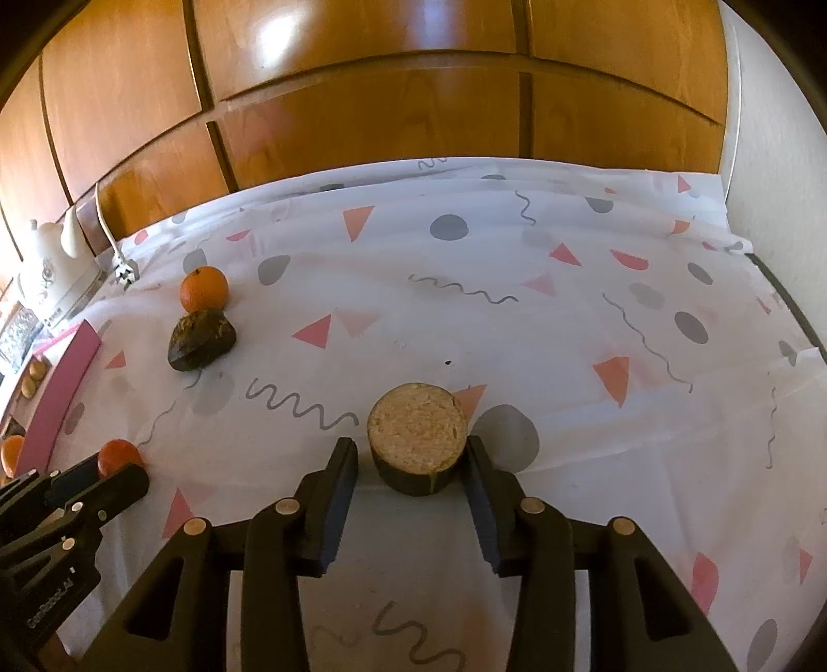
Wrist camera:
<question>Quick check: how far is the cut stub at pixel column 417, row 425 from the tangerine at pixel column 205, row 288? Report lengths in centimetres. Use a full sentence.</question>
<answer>Between the cut stub at pixel column 417, row 425 and the tangerine at pixel column 205, row 288, the distance is 18.1 centimetres.</answer>
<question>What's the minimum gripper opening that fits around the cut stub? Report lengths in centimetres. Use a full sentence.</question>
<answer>The physical width of the cut stub comes out to 3.3 centimetres.</answer>
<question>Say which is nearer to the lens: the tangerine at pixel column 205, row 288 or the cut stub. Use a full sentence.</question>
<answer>Depth-wise, of the tangerine at pixel column 205, row 288 and the cut stub, the nearer is the cut stub.</answer>
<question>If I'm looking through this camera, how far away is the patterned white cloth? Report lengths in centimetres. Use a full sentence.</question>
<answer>The depth of the patterned white cloth is 14.0 centimetres.</answer>
